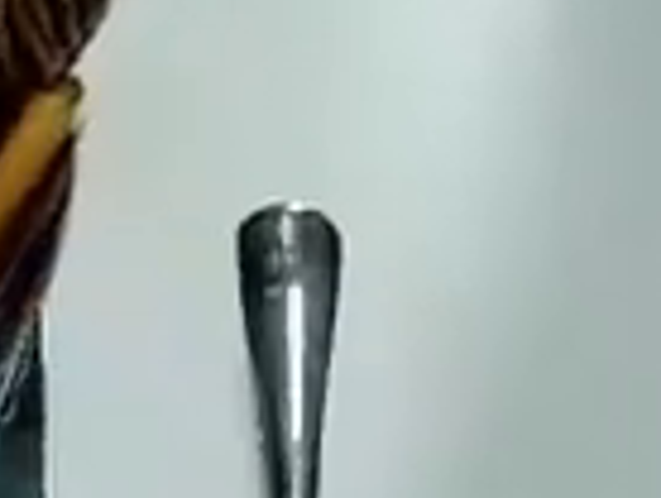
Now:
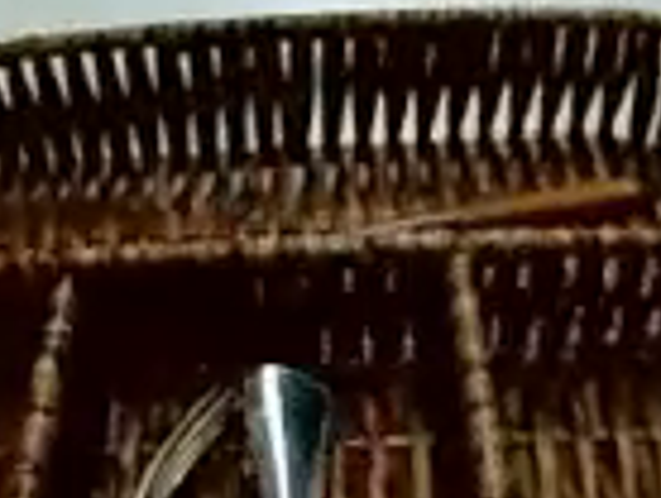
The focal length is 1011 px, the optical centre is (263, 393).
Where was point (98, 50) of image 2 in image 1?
out of view
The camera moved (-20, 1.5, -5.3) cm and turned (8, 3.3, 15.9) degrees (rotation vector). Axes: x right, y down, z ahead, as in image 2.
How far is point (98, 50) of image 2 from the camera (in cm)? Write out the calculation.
In image 1: out of view, so can't triangulate
Depth by eye ≈ 27.6 cm
